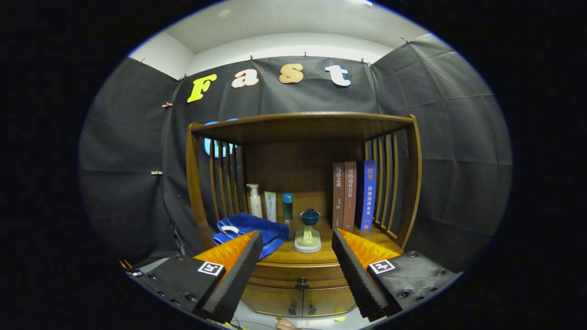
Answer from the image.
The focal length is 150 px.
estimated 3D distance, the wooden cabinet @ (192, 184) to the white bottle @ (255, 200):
11.5 inches
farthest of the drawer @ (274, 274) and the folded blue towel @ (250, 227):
the folded blue towel
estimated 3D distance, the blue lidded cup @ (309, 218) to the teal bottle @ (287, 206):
4.0 inches
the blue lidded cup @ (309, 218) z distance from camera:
20.3 inches
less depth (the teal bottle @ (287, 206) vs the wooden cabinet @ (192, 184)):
the wooden cabinet
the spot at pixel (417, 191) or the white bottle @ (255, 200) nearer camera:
the spot at pixel (417, 191)
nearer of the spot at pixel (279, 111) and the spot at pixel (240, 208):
the spot at pixel (240, 208)
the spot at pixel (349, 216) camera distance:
17.8 inches
